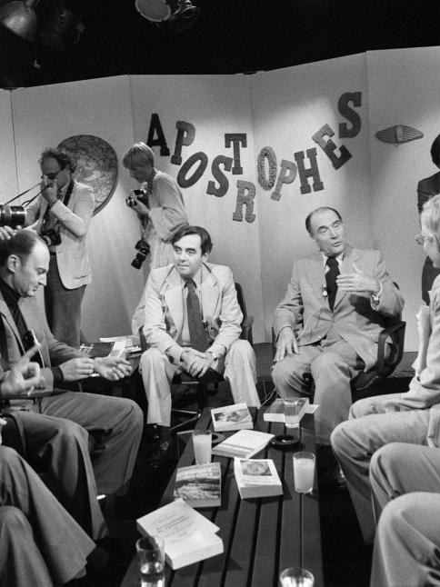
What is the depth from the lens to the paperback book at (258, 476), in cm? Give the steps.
Opposite edges: (235, 479), (280, 479)
Real size across the line of sight ≈ 15.1 cm
Size in pixels = 280 - 235 = 45 px
Focal length ≈ 690 px
Depth = focal length * real size / size in pixels = 690 * 15.1 / 45 = 231.5 cm
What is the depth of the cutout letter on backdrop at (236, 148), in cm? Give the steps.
Opposite edges: (235, 133), (235, 174)
Real size across the line of sight ≈ 36.2 cm
Size in pixels = 174 - 133 = 41 px
Depth = focal length * real size / size in pixels = 690 * 36.2 / 41 = 609.2 cm
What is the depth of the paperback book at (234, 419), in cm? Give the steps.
Opposite edges: (212, 421), (252, 416)
Real size across the line of sight ≈ 17.2 cm
Size in pixels = sqrt((252 - 212)^2 + (421 - 416)^2) = 40 px
Depth = focal length * real size / size in pixels = 690 * 17.2 / 40 = 296.7 cm
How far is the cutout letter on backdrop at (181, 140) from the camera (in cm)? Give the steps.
Opposite edges: (186, 121), (179, 165)
Real size across the line of sight ≈ 38.5 cm
Size in pixels = sqrt((186 - 179)^2 + (165 - 121)^2) = 45 px
Depth = focal length * real size / size in pixels = 690 * 38.5 / 45 = 590.3 cm
